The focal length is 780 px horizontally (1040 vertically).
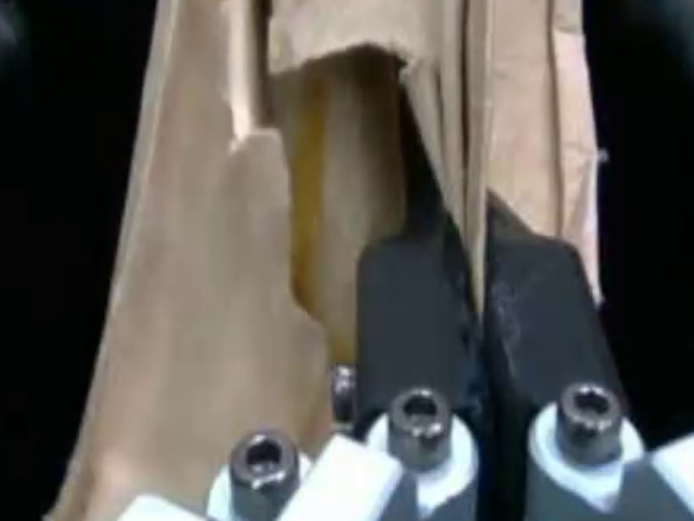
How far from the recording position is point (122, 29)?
0.248 m

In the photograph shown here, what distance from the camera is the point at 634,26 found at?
0.218 m

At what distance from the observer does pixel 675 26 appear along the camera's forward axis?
208mm

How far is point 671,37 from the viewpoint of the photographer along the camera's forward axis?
20.9cm
